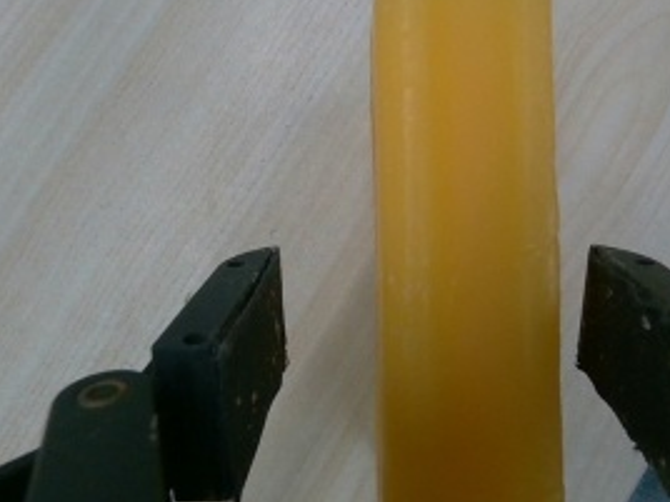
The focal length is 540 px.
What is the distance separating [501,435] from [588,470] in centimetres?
10.3

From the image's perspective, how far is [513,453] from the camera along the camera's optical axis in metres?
0.073

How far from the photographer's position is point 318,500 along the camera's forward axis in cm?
15.6

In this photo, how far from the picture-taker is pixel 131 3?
163 millimetres

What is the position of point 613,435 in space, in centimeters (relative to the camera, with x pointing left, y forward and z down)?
(-8.2, 15.3, 5.5)

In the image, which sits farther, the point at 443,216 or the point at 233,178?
the point at 233,178

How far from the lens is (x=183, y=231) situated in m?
0.160

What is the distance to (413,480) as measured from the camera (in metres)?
0.075

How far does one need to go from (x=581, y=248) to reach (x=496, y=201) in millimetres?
80

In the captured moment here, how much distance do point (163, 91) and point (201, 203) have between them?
0.034 metres

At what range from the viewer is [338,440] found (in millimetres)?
157

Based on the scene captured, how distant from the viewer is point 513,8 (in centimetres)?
9.2

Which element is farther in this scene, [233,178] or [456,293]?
[233,178]

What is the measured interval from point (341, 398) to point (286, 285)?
3.6cm

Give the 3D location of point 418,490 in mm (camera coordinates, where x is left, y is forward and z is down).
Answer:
(-12, 75, 33)

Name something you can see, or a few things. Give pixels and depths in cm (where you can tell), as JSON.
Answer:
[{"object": "table", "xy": [48, 133], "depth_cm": 16.2}, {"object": "orange block", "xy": [466, 255]}]

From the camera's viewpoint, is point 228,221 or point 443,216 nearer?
point 443,216

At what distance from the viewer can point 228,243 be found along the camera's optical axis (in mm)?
160
